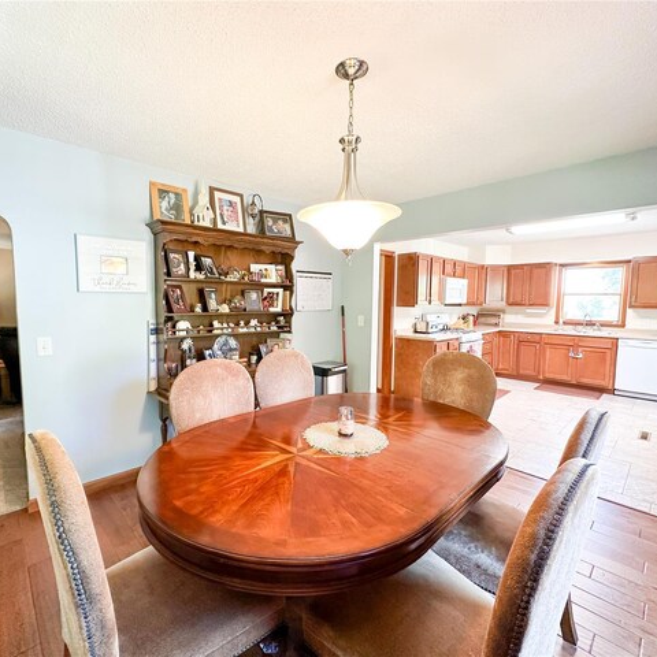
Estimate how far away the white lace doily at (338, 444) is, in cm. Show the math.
Edge pixels: (302, 436), (389, 442)
True size ≈ 38.4 cm
Size in pixels = √((389 - 302)² + (442 - 436)²) = 87 px
Focal length ≈ 360 px
Distance = focal length × true size / size in pixels = 360 × 38.4 / 87 = 158.9 cm
